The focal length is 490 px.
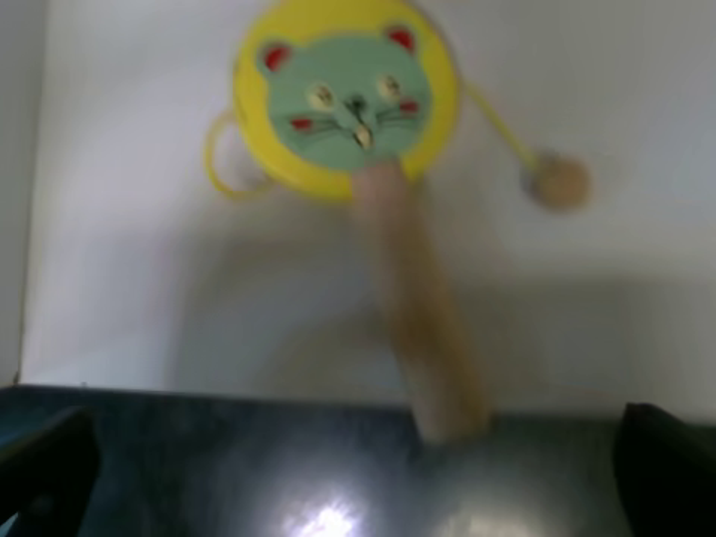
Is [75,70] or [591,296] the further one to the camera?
[75,70]

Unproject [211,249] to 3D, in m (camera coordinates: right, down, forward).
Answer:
(-0.038, -0.005, 0.124)

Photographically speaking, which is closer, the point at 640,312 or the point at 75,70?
the point at 640,312

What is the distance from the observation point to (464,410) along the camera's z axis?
0.359 feet

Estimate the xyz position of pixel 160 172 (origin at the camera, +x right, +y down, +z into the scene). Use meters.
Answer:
(-0.053, -0.026, 0.128)

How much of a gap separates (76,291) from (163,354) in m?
0.031

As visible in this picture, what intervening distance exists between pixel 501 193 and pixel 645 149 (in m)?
0.033

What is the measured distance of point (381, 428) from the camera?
12.3 cm

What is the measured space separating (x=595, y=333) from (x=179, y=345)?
99 millimetres

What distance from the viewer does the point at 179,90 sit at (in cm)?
13.1

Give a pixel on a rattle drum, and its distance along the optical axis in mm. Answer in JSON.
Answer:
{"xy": [348, 102], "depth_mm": 112}

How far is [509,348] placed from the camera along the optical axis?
0.114 meters

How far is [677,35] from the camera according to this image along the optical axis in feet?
0.390

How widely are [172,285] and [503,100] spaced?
0.312ft

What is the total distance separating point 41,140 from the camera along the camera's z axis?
134mm

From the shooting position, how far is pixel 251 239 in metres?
0.124

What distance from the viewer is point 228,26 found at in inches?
5.16
